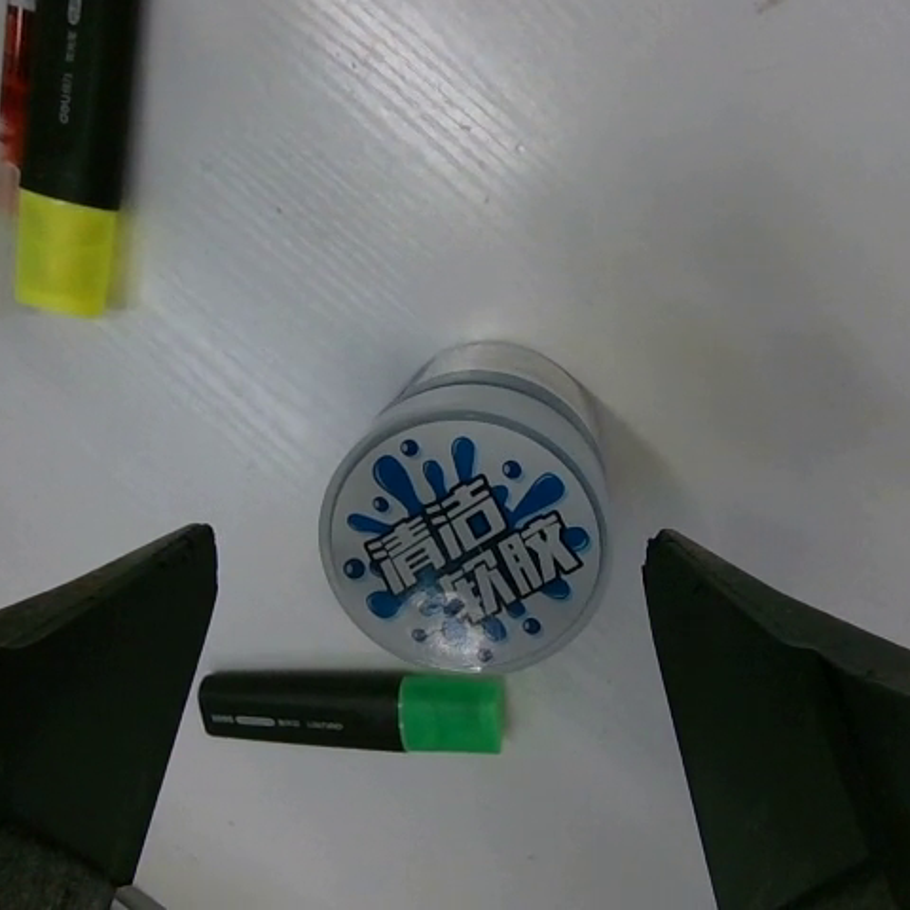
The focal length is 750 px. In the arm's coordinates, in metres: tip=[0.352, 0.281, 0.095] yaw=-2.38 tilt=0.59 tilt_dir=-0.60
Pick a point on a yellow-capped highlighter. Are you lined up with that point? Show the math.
Yellow-capped highlighter: at (80, 114)
Where the gripper would land: (436, 525)
Error right in the picture ≈ -0.104 m
Error up in the picture ≈ 0.089 m
Picture right, in the arm's axes = (cos(yaw), sin(yaw)) = (cos(-2.38), sin(-2.38)) = (-0.724, -0.690)
Picture up, in the arm's axes = (-sin(yaw), cos(yaw)) = (0.690, -0.724)
Move = error right · picture right + error up · picture up = -0.104 · (-0.724, -0.690) + 0.089 · (0.690, -0.724) = (0.137, 0.007) m
New position = tip + move = (0.352, 0.281) + (0.137, 0.007) = (0.489, 0.288) m
Distance to move = √(0.137² + 0.007²) = 0.137 m
Lined up (within 0.02 m)? 0.137 ≥ 0.02, so no
